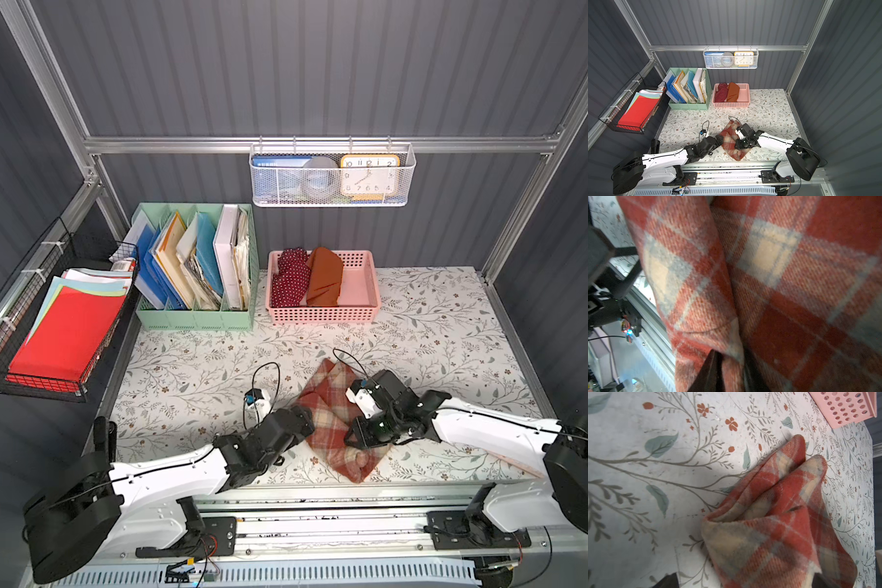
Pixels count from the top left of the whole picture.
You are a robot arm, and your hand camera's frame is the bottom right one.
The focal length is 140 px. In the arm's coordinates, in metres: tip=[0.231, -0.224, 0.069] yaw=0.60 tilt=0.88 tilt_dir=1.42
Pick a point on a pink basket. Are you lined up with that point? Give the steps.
Pink basket: pixel (844, 400)
Going straight down, the gripper lands at: (707, 563)
Error right in the picture: about 0.259 m
Error up in the picture: about 0.263 m
Picture right, in the arm's axes = (cos(yaw), sin(yaw)) = (cos(0.60), sin(0.60)) = (0.825, 0.565)
Picture up, in the arm's axes = (-sin(yaw), cos(yaw)) = (-0.565, 0.825)
Move = error right * picture right + error up * picture up = 0.259 * (0.825, 0.565) + 0.263 * (-0.565, 0.825) = (0.065, 0.363) m
Target = tip + move = (0.231, -0.224) + (0.065, 0.363) = (0.296, 0.139) m
Distance to move = sqrt(0.065^2 + 0.363^2) = 0.369 m
Lined up (within 0.02 m)? 0.369 >= 0.02, so no
